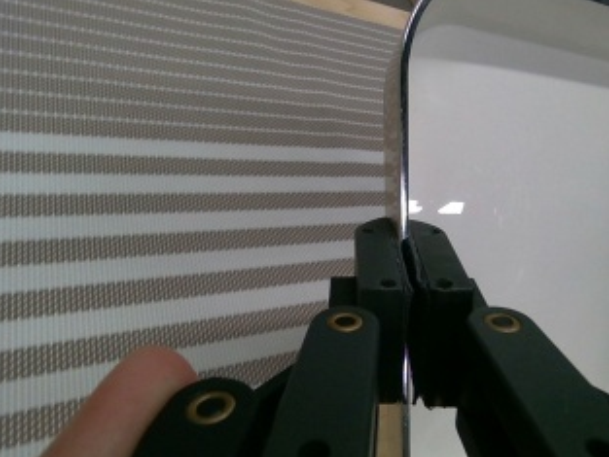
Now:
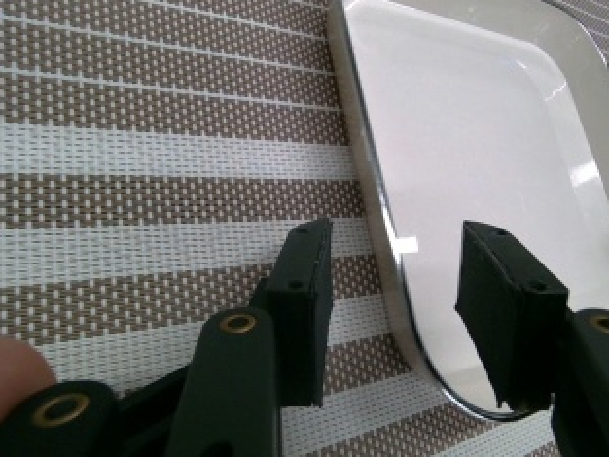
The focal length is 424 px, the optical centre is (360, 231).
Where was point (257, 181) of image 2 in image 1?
[224, 160]
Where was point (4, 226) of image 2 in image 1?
[123, 173]
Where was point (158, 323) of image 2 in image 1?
[183, 211]
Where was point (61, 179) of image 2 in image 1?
[141, 157]
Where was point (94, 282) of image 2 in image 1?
[156, 194]
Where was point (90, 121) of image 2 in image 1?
[151, 137]
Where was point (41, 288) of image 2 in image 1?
[137, 195]
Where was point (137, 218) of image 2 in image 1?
[172, 172]
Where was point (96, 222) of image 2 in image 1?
[156, 173]
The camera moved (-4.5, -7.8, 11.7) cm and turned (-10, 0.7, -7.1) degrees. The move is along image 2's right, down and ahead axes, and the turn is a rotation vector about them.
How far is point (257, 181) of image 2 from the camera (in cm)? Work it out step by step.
In image 1: (224, 160)
Lens distortion: small
Corrected for the turn = (224, 160) rotated by (10, -0.7, 7.1) degrees = (226, 63)
Shift in y = 63 - 181 = -118 px
Pixels from centre = 63 - 231 = -168 px
Depth = (focal length * move down - pixels from centre * move ahead) / shift = (424 * (-7.8) - (-168) * 11.7) / (-118) = (-3307.2 - (-1965.6)) / (-118) = -1341.6 / (-118) = 11.4 cm
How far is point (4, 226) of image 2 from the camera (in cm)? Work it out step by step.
In image 1: (123, 173)
Lens distortion: small
Corrected for the turn = (123, 173) rotated by (10, -0.7, 7.1) degrees = (119, 63)
Shift in y = 63 - 226 = -163 px
Pixels from centre = 63 - 231 = -168 px
Depth = (focal length * move down - pixels from centre * move ahead) / shift = (424 * (-7.8) - (-168) * 11.7) / (-163) = (-3307.2 - (-1965.6)) / (-163) = -1341.6 / (-163) = 8.2 cm
